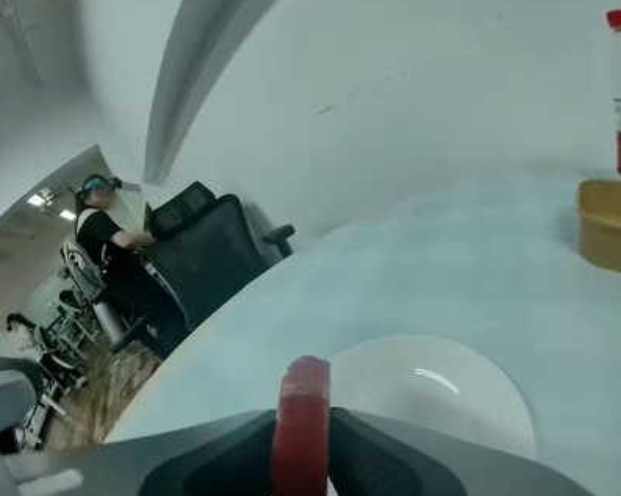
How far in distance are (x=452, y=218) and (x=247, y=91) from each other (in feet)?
2.689

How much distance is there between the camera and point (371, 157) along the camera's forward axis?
635 mm

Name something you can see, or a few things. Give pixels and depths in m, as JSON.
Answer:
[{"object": "plate", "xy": [449, 390], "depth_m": 0.119}]

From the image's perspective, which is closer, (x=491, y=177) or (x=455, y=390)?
(x=455, y=390)

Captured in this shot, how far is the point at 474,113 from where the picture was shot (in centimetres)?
40.3

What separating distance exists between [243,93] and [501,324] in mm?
994

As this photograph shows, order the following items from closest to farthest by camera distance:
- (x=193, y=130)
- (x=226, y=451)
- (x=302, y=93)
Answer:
1. (x=226, y=451)
2. (x=302, y=93)
3. (x=193, y=130)

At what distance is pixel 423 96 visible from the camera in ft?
1.500

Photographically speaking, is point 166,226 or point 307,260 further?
point 166,226

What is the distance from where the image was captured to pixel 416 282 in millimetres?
234

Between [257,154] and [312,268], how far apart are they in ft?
2.509

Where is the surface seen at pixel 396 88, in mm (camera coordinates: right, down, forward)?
(188, -365, 488)

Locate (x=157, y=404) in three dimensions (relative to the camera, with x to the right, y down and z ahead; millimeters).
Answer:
(-209, 199, 237)

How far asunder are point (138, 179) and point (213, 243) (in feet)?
6.355

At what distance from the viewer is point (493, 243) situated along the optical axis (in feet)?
0.760

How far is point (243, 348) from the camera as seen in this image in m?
0.265

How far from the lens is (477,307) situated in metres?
0.171

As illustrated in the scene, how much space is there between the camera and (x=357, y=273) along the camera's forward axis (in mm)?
301
